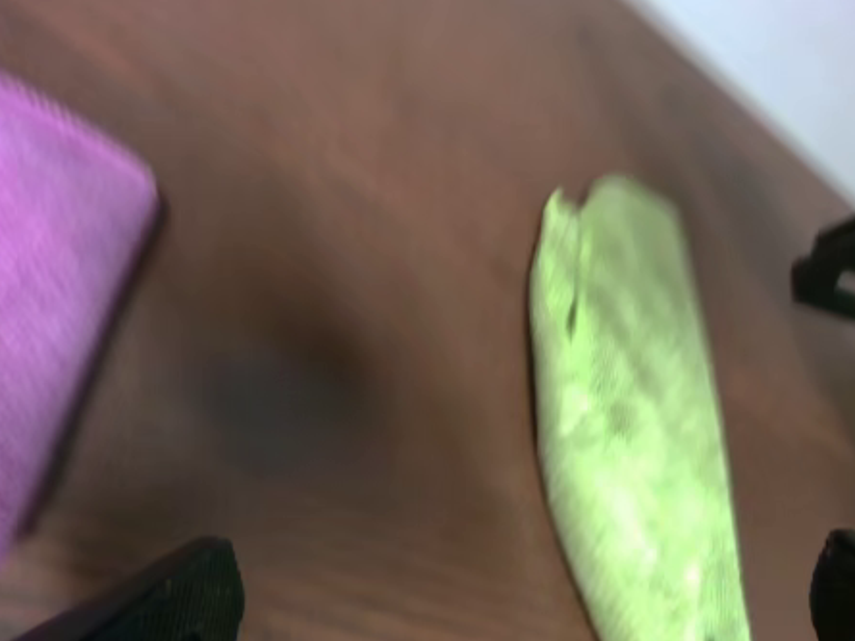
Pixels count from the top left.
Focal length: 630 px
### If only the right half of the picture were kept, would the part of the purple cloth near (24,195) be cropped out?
yes

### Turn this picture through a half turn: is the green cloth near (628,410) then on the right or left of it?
left

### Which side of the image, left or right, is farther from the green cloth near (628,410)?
left

